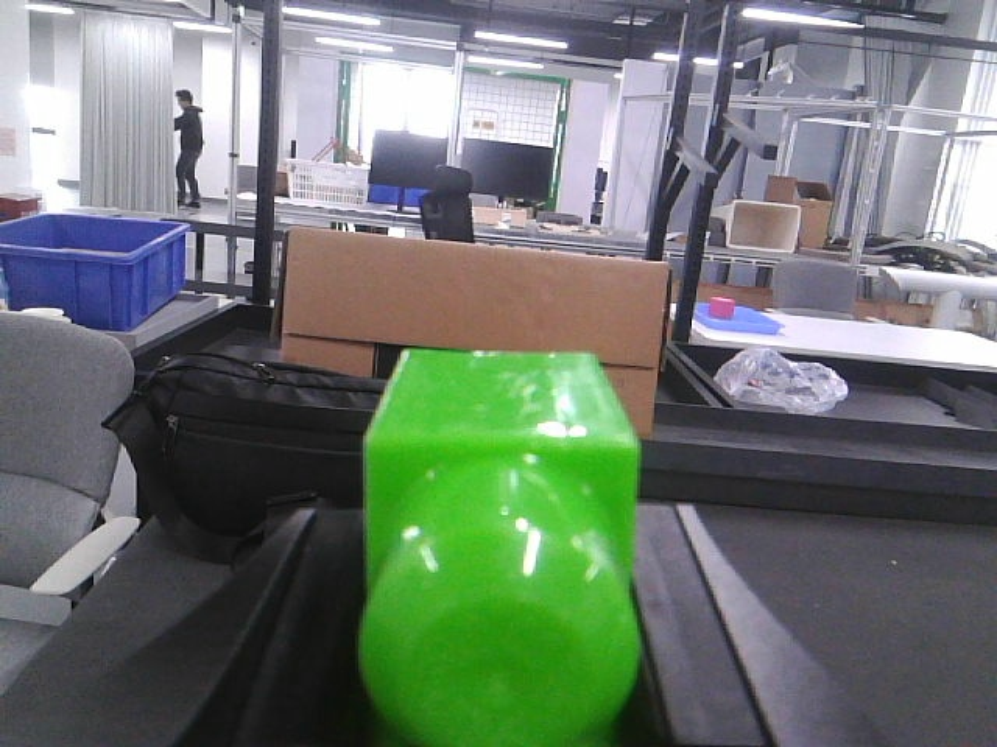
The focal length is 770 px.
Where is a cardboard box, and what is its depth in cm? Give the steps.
Location: (468, 298)
Endpoints: (278, 304), (663, 350)
Size in the image = √((663 − 278)² + (350 − 304)²) = 388 px
Real size ≈ 48.9 cm
Depth = focal length × real size / size in the image = 770 × 48.9 / 388 = 97.0 cm
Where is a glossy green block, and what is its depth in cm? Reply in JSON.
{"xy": [503, 515], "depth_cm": 7.7}
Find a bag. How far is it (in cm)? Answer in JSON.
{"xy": [218, 442], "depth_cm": 73.3}
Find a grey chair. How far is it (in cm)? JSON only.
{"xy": [49, 420], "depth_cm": 119.1}
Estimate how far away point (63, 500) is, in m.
1.186
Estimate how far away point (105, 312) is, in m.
1.465
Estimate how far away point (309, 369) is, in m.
0.821
